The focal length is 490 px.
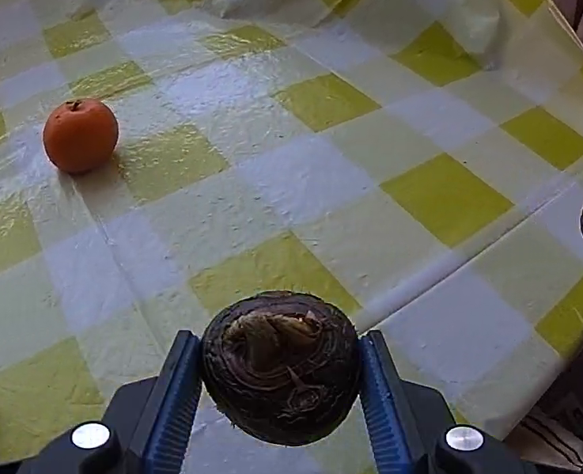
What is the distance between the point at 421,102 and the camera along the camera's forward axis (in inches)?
12.66

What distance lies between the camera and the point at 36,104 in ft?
1.043

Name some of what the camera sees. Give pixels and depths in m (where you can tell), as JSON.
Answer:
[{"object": "yellow checked tablecloth", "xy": [202, 145], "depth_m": 0.283}, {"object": "orange", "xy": [81, 134], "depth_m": 0.248}, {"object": "dark brown water chestnut", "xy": [281, 368]}]

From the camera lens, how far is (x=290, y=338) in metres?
0.112

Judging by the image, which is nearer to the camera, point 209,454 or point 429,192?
point 209,454

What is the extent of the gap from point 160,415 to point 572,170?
0.962 feet

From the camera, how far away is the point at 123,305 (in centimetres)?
20.7

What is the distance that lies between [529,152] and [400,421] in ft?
0.864

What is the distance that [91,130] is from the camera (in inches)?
9.85

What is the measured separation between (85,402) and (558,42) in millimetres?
389

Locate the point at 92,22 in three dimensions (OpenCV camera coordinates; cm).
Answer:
(-18.8, -20.2, 40.3)

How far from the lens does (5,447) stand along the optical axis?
15.7cm

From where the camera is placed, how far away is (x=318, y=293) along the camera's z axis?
0.701 feet

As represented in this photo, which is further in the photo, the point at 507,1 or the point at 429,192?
the point at 507,1

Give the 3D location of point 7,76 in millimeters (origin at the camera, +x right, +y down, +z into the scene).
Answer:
(-246, -138, 354)

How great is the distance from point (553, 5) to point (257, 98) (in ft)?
0.809

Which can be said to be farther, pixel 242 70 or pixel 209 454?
pixel 242 70

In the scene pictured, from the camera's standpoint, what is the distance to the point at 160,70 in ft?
1.141
